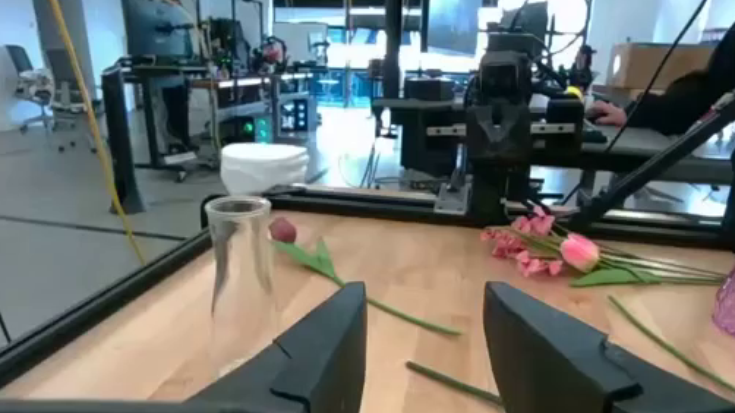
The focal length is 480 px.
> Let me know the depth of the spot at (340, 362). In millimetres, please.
73 millimetres
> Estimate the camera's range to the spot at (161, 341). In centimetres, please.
44.2 centimetres
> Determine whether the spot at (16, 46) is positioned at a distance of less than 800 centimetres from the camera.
Yes
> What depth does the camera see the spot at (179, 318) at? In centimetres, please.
48.4 centimetres
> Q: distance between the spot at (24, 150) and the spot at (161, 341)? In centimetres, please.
630.5 centimetres
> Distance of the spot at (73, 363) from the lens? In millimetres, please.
407 millimetres
